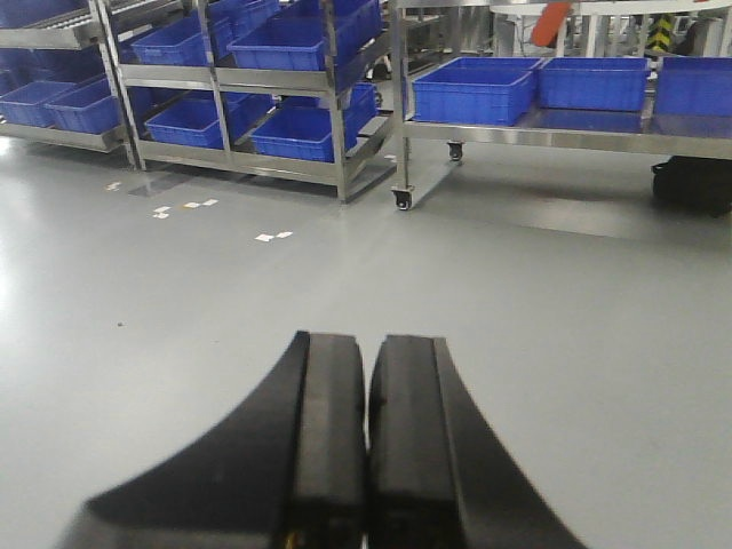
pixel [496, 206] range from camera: 2.4 m
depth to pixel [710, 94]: 2.1 m
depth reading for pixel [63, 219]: 2.5 m
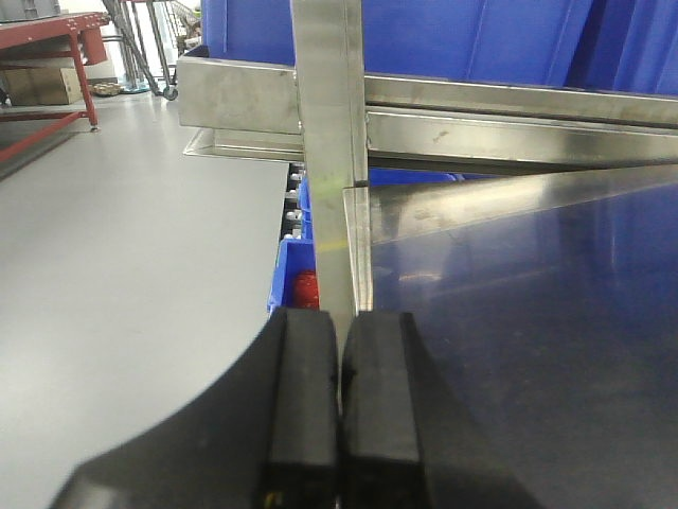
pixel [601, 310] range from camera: 0.3 m
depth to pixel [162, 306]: 1.6 m
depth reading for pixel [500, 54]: 0.6 m
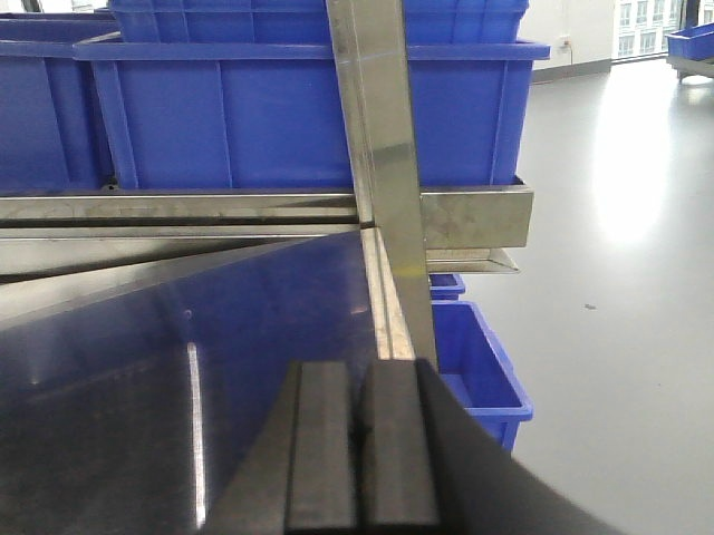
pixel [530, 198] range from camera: 0.6 m
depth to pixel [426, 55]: 0.5 m
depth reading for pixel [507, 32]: 0.6 m
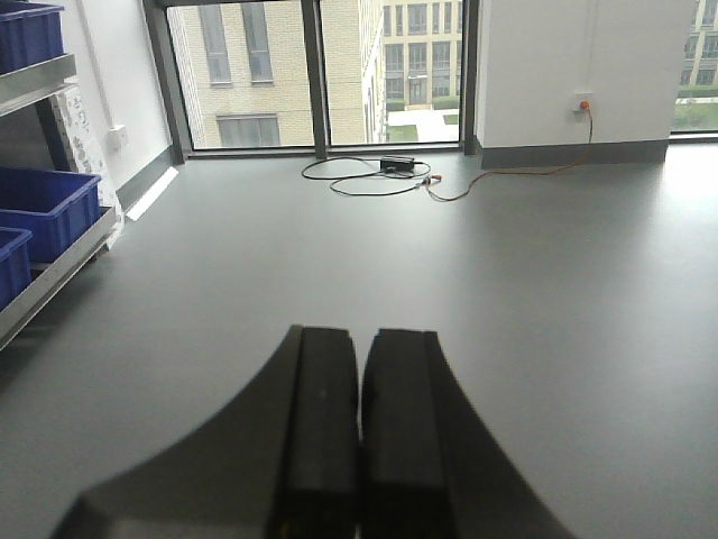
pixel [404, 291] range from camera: 1.8 m
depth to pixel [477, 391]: 1.4 m
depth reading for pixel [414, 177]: 2.8 m
